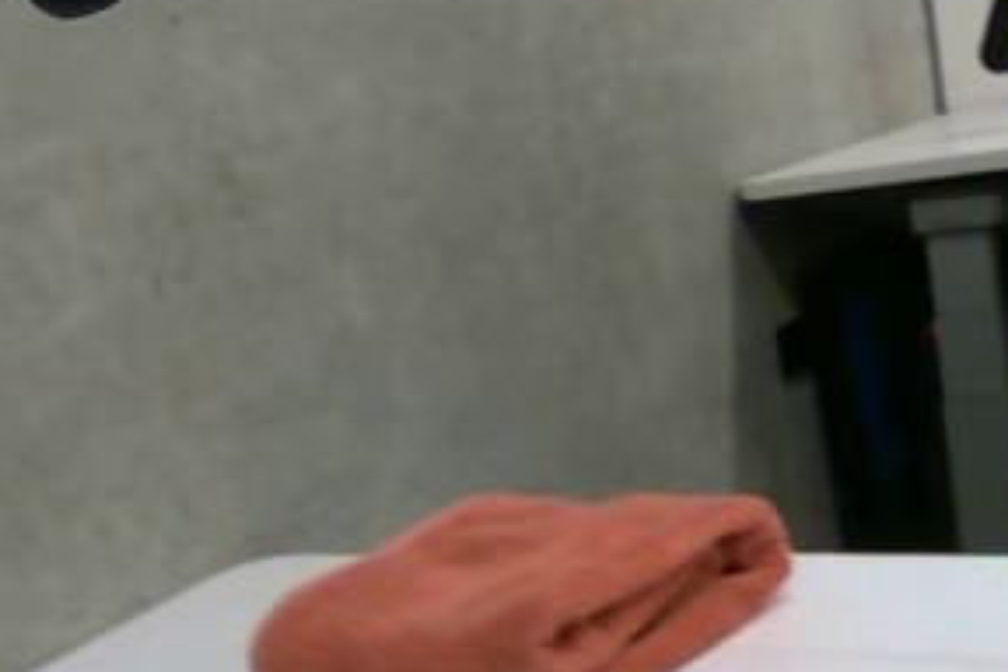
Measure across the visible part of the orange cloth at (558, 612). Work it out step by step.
Actual size ≈ 24.3 cm
Edges: (271, 612), (754, 612)
Apparent size = 754 - 271 = 483 px
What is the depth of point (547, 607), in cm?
59.8
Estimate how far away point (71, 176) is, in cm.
87.4
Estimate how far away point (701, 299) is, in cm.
170.9
